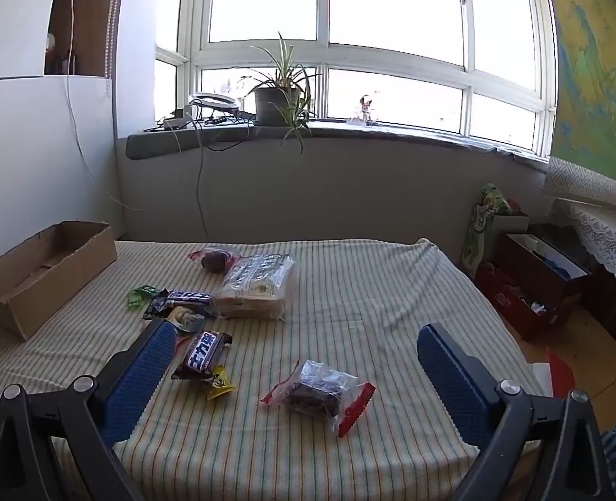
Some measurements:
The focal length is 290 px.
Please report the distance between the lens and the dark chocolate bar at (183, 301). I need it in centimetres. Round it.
Roughly 33 centimetres.
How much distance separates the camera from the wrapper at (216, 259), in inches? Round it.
Depth: 16 inches.
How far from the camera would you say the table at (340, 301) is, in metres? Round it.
Roughly 0.37 metres from the viewpoint.
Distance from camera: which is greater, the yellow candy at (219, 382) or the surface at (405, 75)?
Farther: the surface at (405, 75)
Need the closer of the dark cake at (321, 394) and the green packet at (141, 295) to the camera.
Should be the dark cake.
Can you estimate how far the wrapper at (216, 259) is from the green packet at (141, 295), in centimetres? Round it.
Estimated: 12 centimetres.
